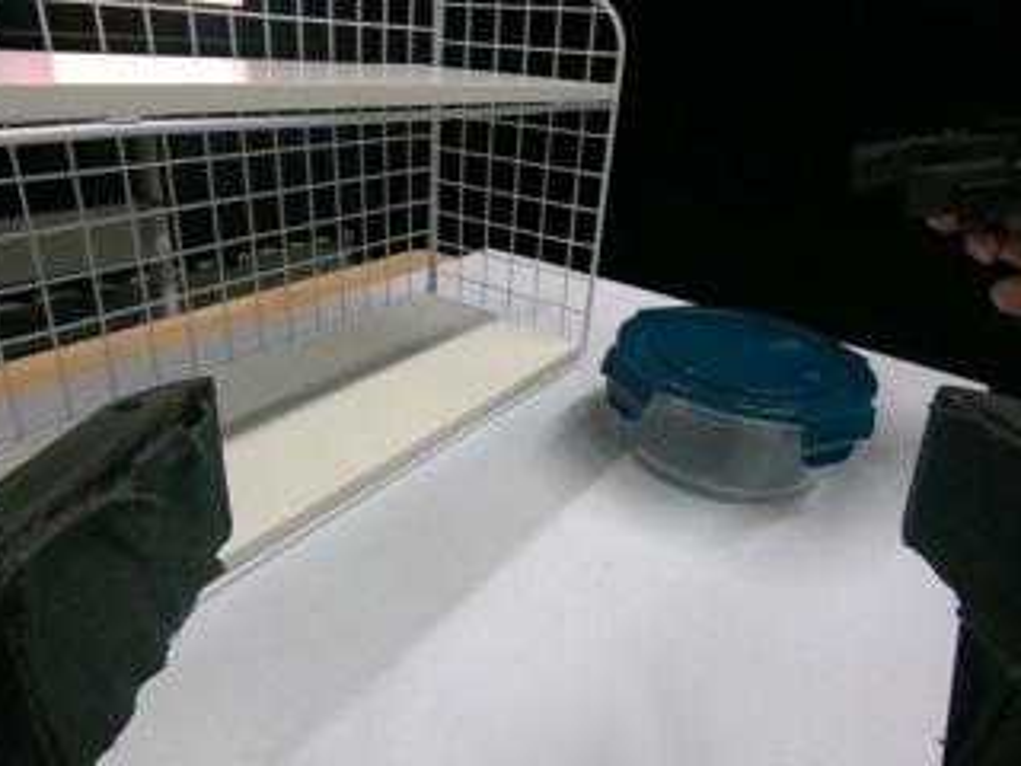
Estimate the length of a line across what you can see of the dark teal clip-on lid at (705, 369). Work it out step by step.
True size ≈ 14.8 cm
Endpoints: (613, 346), (873, 413)
Size in pixels = √((873 − 613)² + (413 − 346)²) = 268 px
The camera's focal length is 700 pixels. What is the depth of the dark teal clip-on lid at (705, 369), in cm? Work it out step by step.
Depth = focal length × true size ÷ size in pixels = 700 × 14.8 ÷ 268 = 38.7 cm
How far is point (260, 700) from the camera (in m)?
0.25
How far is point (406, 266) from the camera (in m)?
0.71
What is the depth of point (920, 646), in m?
0.30
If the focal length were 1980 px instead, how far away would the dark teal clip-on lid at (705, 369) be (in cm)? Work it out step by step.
Depth = focal length × true size ÷ size in pixels = 1980 × 14.8 ÷ 268 = 109.3 cm
